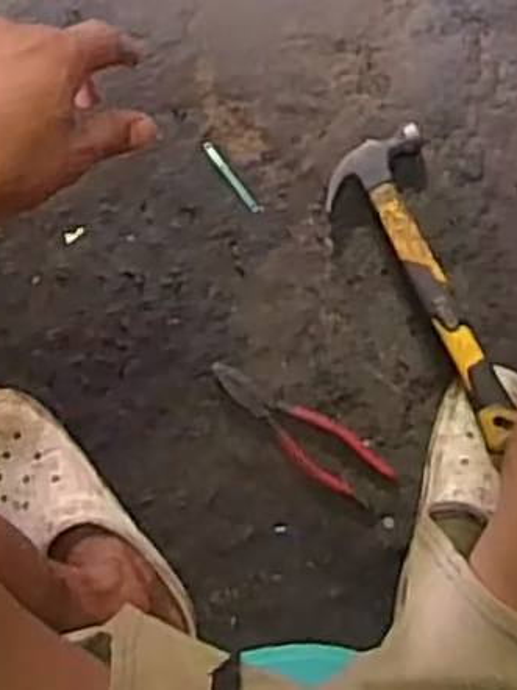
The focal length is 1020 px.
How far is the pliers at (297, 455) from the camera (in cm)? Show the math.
Opposite edges: (214, 362), (394, 481)
Physical span across the line of sight ~ 18.3 cm
Apparent span = sqrt((394 - 214)**2 + (481 - 362)**2) = 216 px
Depth = focal length * physical span / apparent span = 1020 * 18.3 / 216 = 86.4 cm
